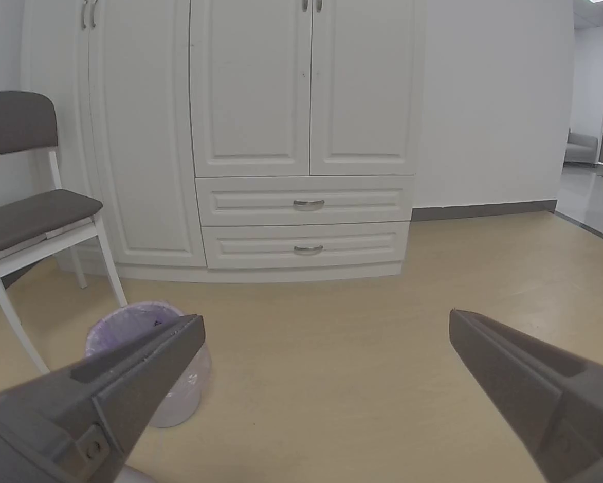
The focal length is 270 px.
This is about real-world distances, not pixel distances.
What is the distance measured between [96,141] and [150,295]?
0.62 meters

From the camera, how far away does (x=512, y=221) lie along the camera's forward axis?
1550 millimetres

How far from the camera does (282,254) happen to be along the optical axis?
40.62 inches

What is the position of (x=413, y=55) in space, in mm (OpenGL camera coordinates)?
(376, 609, -701)

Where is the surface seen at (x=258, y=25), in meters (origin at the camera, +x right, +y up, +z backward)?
(-0.147, 0.652, -0.649)

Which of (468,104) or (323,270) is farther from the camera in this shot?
(468,104)

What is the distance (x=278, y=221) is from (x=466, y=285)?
0.82 meters

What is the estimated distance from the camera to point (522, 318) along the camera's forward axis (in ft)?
2.64

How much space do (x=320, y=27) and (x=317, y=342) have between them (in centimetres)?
98.9

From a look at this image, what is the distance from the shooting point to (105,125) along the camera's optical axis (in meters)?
0.77

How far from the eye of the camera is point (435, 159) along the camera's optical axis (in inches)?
56.71

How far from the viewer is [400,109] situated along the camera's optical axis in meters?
0.79

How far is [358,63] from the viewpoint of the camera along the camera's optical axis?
2.347ft

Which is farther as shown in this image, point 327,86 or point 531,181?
point 531,181

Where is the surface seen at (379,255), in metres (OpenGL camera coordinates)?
(0.313, -0.062, -1.056)

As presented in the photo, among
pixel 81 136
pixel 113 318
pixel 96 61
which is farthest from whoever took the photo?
pixel 81 136

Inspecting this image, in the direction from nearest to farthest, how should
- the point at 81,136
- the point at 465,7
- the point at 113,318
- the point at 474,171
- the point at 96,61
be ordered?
the point at 113,318 < the point at 96,61 < the point at 81,136 < the point at 465,7 < the point at 474,171

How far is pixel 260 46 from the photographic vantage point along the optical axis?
26.83 inches

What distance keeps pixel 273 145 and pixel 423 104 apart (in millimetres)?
1005

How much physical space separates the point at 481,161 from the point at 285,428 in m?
1.76

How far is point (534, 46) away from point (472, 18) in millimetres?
566

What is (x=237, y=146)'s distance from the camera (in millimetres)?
832

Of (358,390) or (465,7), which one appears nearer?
(358,390)
